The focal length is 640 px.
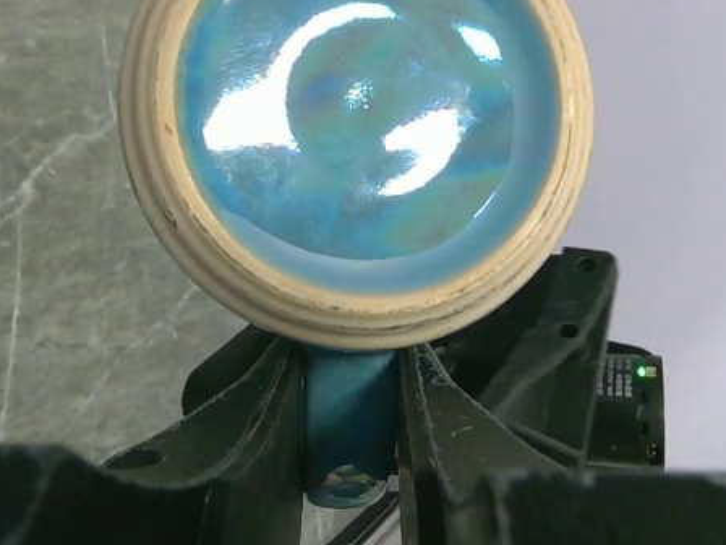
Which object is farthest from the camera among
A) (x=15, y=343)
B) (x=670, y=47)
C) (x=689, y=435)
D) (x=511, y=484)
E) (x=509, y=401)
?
(x=689, y=435)

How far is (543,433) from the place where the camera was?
0.228m

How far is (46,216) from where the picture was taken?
1.802 feet

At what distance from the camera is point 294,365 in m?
0.112

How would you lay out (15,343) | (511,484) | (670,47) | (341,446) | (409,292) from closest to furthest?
(511,484)
(341,446)
(409,292)
(15,343)
(670,47)

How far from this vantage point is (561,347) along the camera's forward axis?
0.215 meters

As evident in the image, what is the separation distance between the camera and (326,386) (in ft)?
0.338

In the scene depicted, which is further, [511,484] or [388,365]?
[388,365]

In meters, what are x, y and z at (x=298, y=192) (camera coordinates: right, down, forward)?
(-0.010, -0.013, 0.102)

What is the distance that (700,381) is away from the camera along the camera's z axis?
27.60 inches

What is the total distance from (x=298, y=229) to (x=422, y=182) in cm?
2.2

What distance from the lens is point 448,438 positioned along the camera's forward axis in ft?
0.270

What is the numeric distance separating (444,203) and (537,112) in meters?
0.023

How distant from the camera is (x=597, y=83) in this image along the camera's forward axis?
69.6 centimetres

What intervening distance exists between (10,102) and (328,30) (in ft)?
1.790

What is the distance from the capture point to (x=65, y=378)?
1.725 feet

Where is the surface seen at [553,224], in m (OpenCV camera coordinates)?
(0.033, -0.008, 0.110)

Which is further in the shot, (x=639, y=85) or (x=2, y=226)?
(x=639, y=85)

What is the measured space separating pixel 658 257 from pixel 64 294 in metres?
0.606

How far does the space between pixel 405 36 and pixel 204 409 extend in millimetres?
67

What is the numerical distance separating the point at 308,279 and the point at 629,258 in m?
0.686

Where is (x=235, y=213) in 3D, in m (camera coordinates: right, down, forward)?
(-0.020, -0.009, 0.101)

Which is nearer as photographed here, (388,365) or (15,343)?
(388,365)
